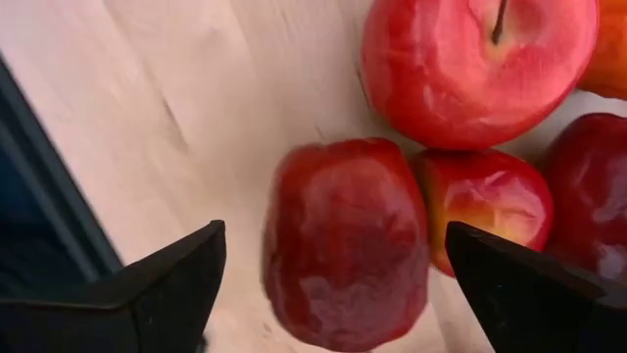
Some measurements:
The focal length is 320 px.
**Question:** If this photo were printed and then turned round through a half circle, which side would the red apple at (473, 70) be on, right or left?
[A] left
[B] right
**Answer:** [A]

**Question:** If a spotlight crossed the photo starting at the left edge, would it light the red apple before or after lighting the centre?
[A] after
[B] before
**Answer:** [A]

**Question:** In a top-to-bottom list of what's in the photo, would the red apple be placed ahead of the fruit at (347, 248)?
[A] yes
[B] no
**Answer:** [A]

